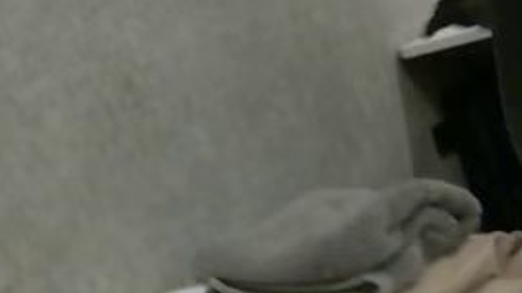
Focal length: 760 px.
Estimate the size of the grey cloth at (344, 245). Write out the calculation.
Real size: about 25.1 cm
Endpoints: (195, 261), (469, 233)
Apparent size = sqrt((469 - 195)^2 + (261 - 233)^2) = 275 px
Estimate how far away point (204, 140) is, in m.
1.147
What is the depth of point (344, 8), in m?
1.612
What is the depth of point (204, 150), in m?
1.143
